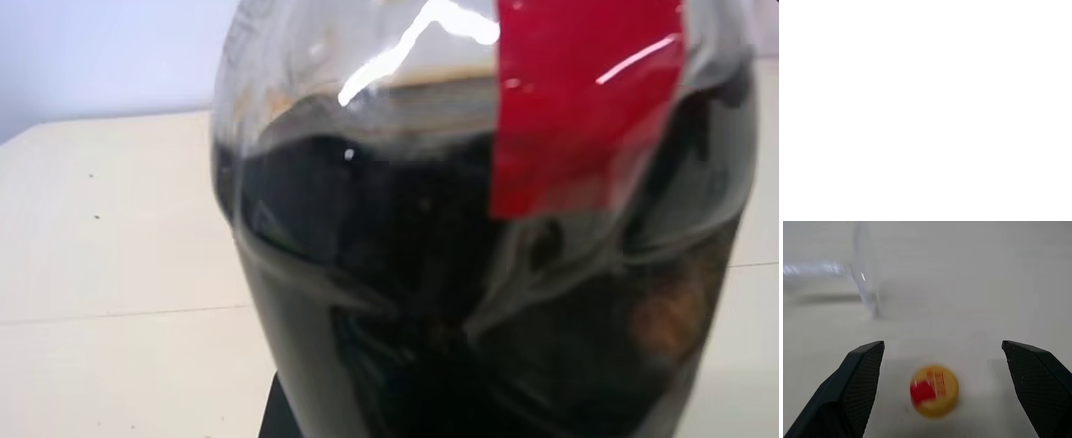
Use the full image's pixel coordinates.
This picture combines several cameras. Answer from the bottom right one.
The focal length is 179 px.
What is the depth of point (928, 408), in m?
0.099
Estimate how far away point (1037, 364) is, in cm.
7.2
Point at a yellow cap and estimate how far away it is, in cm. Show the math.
Position in the image: (933, 390)
Endpoints: (934, 364), (934, 417)
Size in the image = 417 - 364 = 53 px
Actual size ≈ 3.1 cm
Depth = focal length · actual size / size in the image = 179 · 3.1 / 53 = 10.5 cm
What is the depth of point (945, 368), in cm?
11.4
